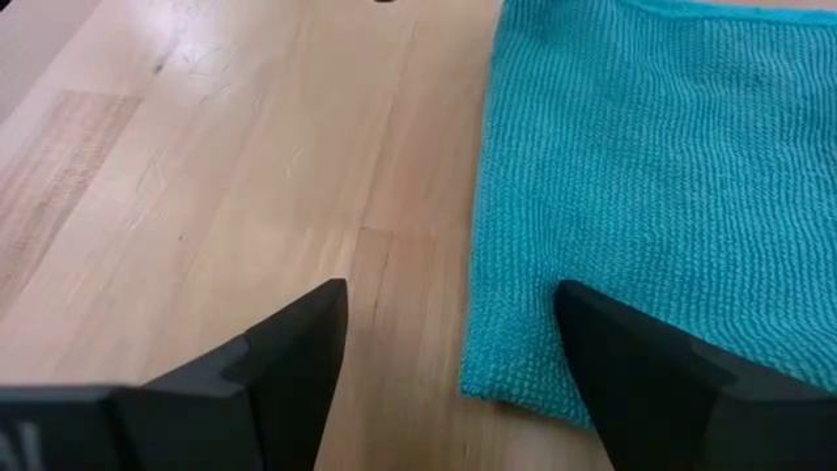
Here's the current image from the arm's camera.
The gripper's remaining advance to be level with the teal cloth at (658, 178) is 2.7 centimeters.
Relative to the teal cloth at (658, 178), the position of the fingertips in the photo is lower.
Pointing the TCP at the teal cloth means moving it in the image up.
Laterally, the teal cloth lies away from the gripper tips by 6.0 centimeters right.
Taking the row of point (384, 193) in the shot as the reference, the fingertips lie below it.
